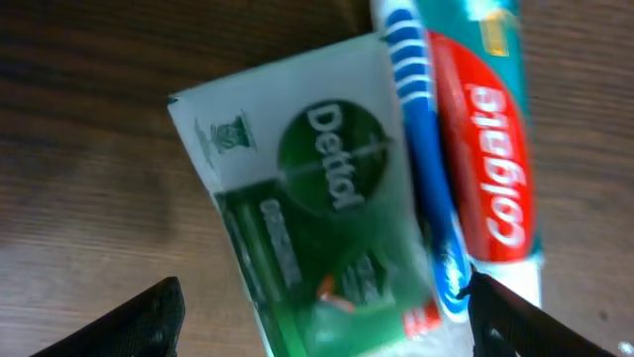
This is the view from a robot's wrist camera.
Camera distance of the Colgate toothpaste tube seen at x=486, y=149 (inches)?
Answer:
3.3 in
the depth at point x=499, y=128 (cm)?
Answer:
8.3 cm
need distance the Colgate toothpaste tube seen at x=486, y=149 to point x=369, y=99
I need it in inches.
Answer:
1.4 in
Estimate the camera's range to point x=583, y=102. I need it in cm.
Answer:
10.7 cm
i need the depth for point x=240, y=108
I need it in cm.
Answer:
7.2 cm
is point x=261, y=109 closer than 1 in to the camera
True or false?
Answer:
false
